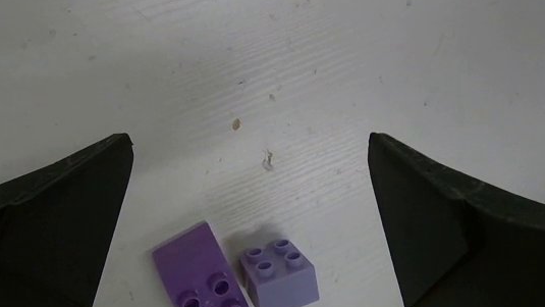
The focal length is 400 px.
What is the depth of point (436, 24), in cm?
25.0
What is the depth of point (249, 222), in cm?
21.9
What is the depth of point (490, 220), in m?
0.070
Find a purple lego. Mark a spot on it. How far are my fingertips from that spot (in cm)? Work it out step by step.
Where the fingertips would meet: pixel (246, 142), depth ≈ 14.9 cm
Purple lego: pixel (197, 276), depth ≈ 19.2 cm
Forward = object depth - fingertip depth = 19.2 - 14.9 = 4.3 cm
Right of the fingertips ≈ -2.6 cm
Down from the fingertips ≈ 7.0 cm
Straight-line distance = sqrt(forward^2 + right^2 + down^2) = sqrt(4.3^2 + (-2.6)^2 + 7.0^2) = 8.6 cm
